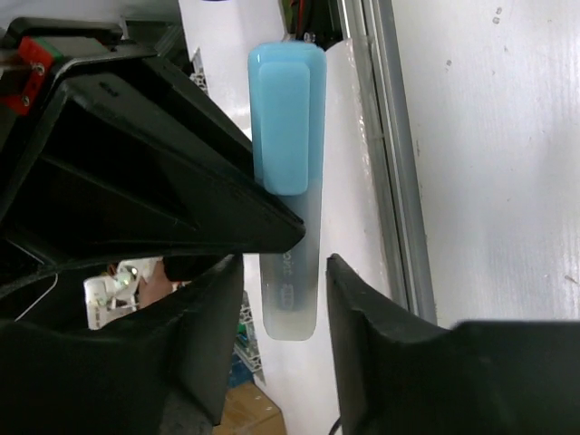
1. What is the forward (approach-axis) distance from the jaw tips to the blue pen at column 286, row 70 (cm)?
1.0 centimeters
